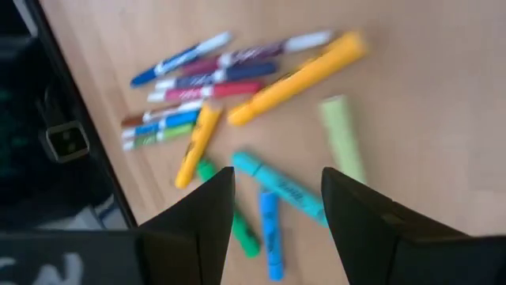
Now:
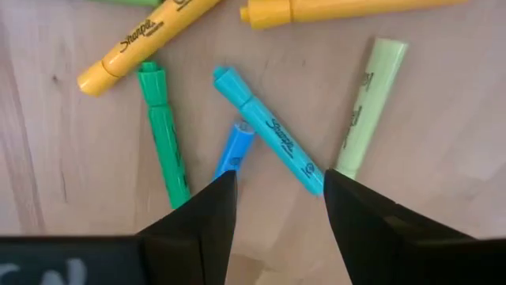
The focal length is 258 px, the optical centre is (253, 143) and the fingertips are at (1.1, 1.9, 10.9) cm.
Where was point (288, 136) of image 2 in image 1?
[296, 189]
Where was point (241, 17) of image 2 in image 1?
[230, 123]
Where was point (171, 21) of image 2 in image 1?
[198, 138]
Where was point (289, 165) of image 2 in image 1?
[306, 212]
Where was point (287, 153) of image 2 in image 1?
[297, 203]
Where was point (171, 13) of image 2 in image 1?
[196, 133]
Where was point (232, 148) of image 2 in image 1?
[261, 206]
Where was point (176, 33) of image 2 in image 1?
[206, 142]
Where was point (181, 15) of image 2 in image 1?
[201, 133]
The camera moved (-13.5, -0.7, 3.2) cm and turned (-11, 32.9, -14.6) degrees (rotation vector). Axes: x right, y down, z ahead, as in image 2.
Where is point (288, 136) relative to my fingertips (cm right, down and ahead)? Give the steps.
Same point in image 1: (296, 189)
Lens distortion: small
With the camera's turn undone = (296, 189) rotated by (11, -32.9, 14.6) degrees = (135, 130)
Parallax in x = 135 - 288 = -153 px
Pixels from centre = 135 - 253 = -118 px
Depth = (focal length * move right - pixels from centre * move ahead) / parallax = (258 * (-13.5) - (-118) * 3.2) / (-153) = (-3483 - (-377.6)) / (-153) = -3105.4 / (-153) = 20.3 cm
Right of the camera = (x - centre x) * depth / focal length = (288 - 253) * 20.3 / 258 = 2.8 cm
Down from the camera = (y - centre y) * depth / focal length = (136 - 143) * 20.3 / 258 = -0.6 cm
Offset = (right, down, depth) - fingertips = (2.8, -0.6, 20.3) - (1.1, 1.9, 10.9) = (1.7, -2.5, 9.4) cm
Would closing now pinch that exact spot? no
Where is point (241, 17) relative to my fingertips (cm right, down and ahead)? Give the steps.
Same point in image 1: (230, 123)
Lens distortion: small
With the camera's turn undone = (230, 123) rotated by (11, -32.9, 14.6) degrees = (64, 29)
Parallax in x = 64 - 241 = -177 px
Pixels from centre = 64 - 253 = -189 px
Depth = (focal length * move right - pixels from centre * move ahead) / parallax = (258 * (-13.5) - (-189) * 3.2) / (-177) = (-3483 - (-604.8)) / (-177) = -2878.2 / (-177) = 16.3 cm
Right of the camera = (x - centre x) * depth / focal length = (241 - 253) * 16.3 / 258 = -0.8 cm
Down from the camera = (y - centre y) * depth / focal length = (17 - 143) * 16.3 / 258 = -8.0 cm
Offset = (right, down, depth) - fingertips = (-0.8, -8.0, 16.3) - (1.1, 1.9, 10.9) = (-1.9, -9.9, 5.4) cm
Would closing now pinch that exact spot? no
